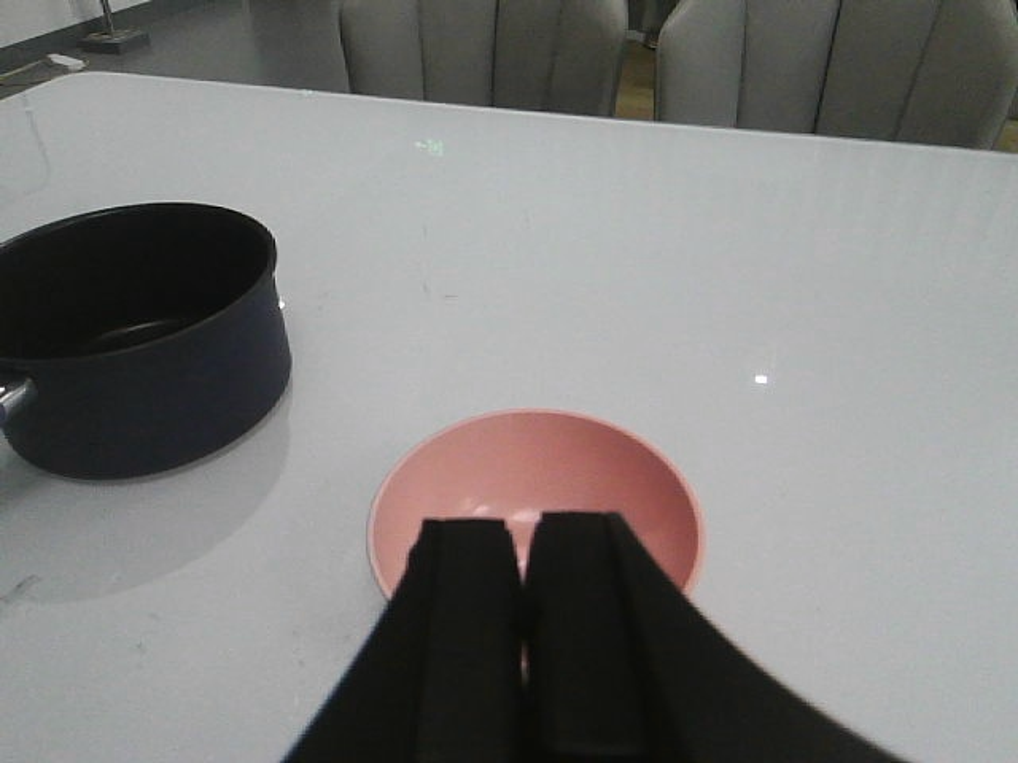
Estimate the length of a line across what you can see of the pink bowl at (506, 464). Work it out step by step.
Physical size ≈ 13.3 cm
Opposite edges: (372, 504), (695, 499)
Size in the image = √((695 - 372)² + (504 - 499)²) = 323 px
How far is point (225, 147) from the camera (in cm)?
80.3
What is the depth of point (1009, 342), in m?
0.503
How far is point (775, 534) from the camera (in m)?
0.380
